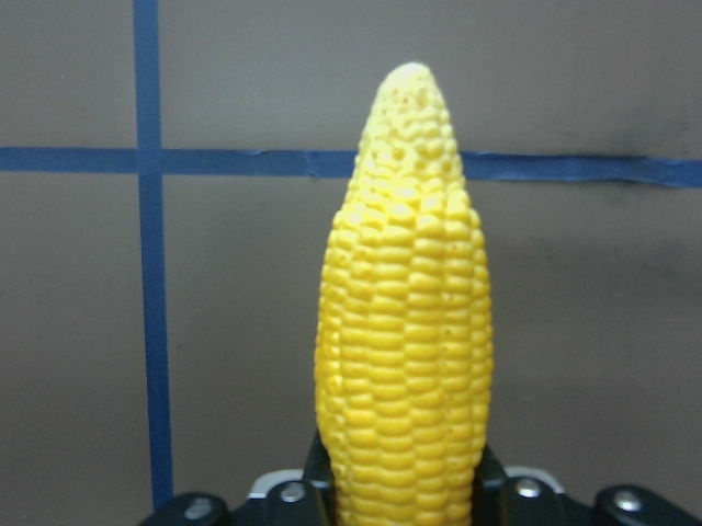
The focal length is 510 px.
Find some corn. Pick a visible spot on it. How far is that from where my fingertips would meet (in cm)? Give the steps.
Where the fingertips would meet: pixel (393, 446), depth: about 16.0 cm
Corn: pixel (403, 355), depth: about 11.0 cm
Forward = object depth - fingertip depth = 11.0 - 16.0 = -5.0 cm
Right of the fingertips: about -0.2 cm
Down from the fingertips: about -3.8 cm
Total distance = sqrt(forward^2 + right^2 + down^2) = sqrt((-5.0)^2 + (-0.2)^2 + (-3.8)^2) = 6.3 cm
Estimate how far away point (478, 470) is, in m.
0.124
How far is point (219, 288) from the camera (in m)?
0.201
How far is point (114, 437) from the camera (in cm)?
21.7
